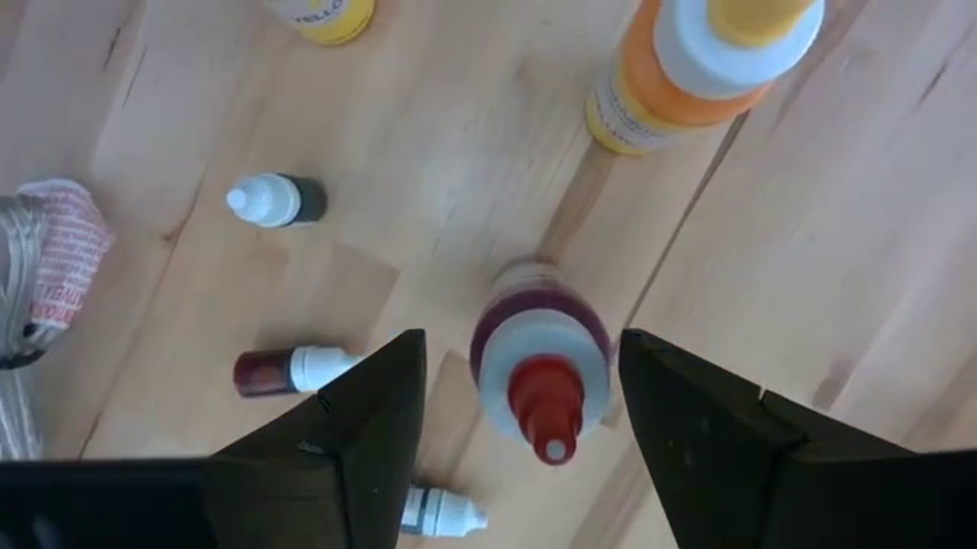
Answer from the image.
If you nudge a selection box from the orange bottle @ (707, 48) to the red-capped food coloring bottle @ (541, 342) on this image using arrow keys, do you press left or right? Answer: Left
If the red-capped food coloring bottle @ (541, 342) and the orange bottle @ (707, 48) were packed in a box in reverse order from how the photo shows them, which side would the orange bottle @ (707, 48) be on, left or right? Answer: Left
